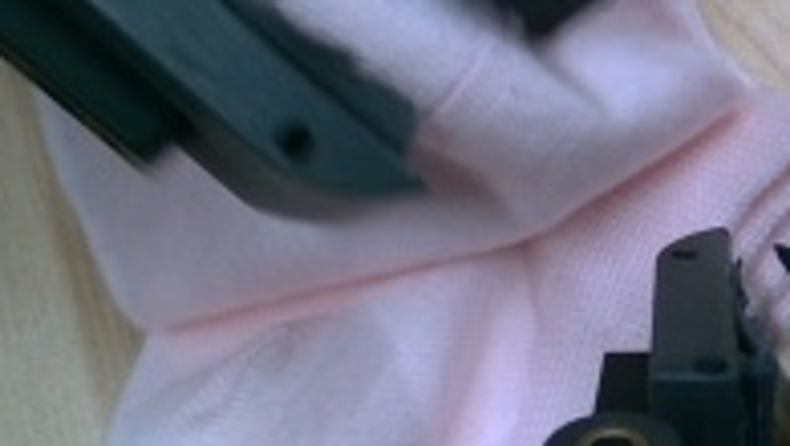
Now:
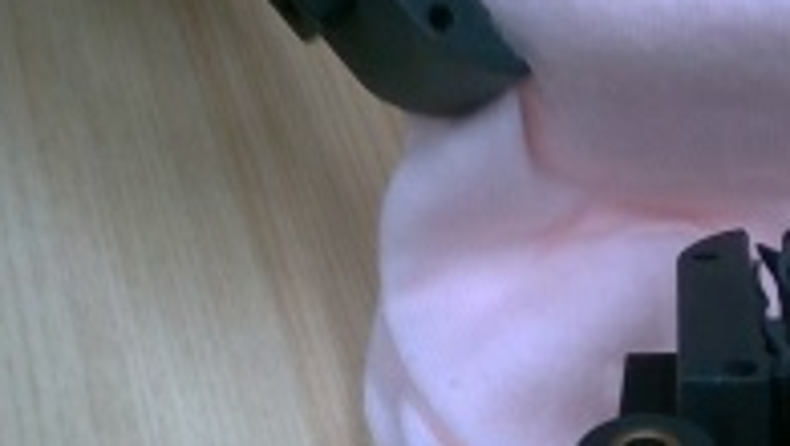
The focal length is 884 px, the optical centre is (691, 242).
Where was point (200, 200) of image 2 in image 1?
[7, 190]
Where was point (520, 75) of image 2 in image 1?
moved
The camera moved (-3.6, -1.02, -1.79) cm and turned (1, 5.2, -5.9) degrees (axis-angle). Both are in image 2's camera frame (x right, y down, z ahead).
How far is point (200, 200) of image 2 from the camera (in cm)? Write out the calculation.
In image 1: (7, 190)
Lens distortion: too large to triangulate
Depth by eye: about 14.3 cm
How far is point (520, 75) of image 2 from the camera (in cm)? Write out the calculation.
In image 1: it moved, so can't triangulate
Depth by eye: about 9.2 cm
